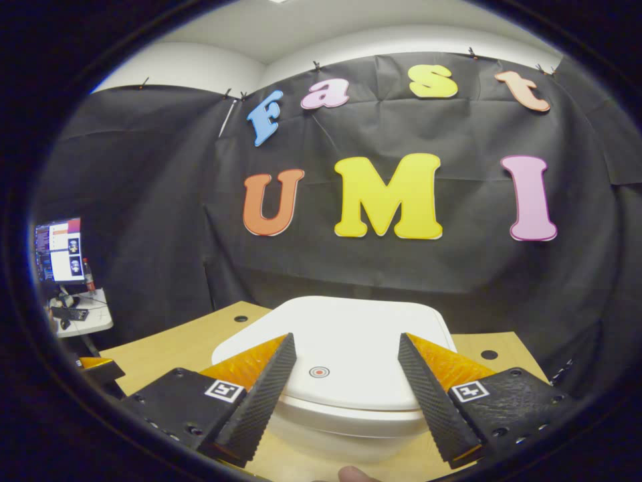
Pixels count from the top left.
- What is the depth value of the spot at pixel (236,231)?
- Depth: 971 mm.
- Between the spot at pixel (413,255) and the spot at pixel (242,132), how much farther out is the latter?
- Around 401 mm deeper.
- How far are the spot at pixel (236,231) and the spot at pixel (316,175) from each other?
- They're about 499 mm apart.
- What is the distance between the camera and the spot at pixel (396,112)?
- Estimated at 601 mm.
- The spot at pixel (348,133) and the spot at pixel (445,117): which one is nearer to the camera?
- That's the spot at pixel (445,117).
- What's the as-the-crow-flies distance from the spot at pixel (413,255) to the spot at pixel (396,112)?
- I'd say 581 mm.
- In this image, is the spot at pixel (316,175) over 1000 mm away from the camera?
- No.
